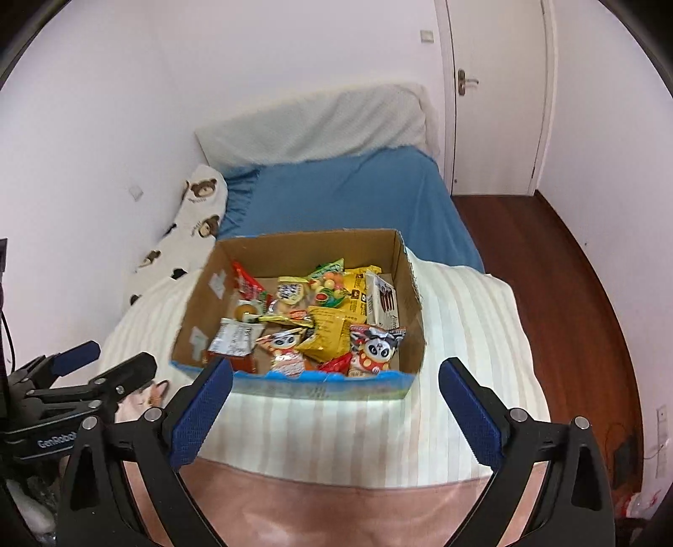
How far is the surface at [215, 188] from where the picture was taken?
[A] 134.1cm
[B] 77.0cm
A
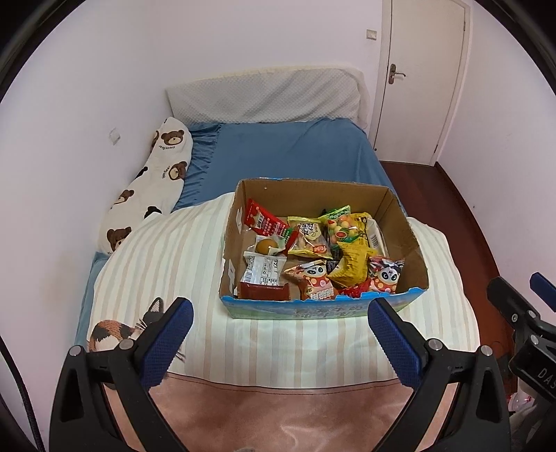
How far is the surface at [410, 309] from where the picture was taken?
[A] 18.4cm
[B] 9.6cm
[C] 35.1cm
C
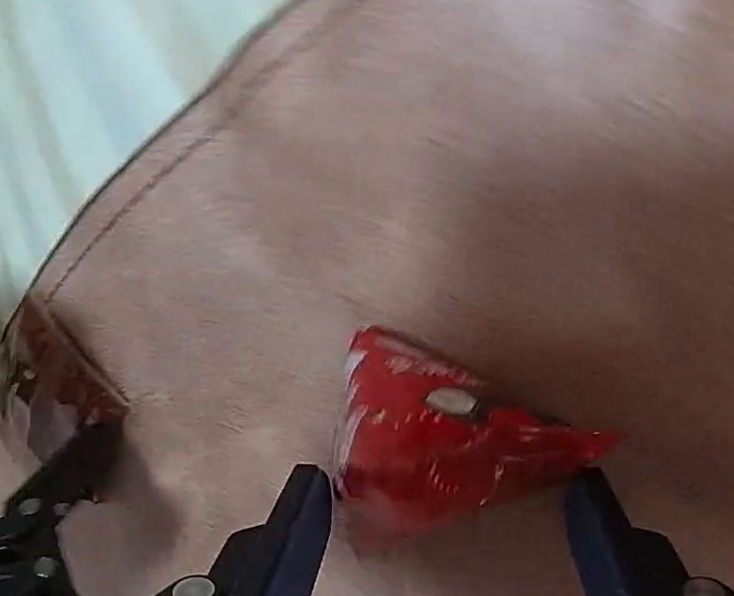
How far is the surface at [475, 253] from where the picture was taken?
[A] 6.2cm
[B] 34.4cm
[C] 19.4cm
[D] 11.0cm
D
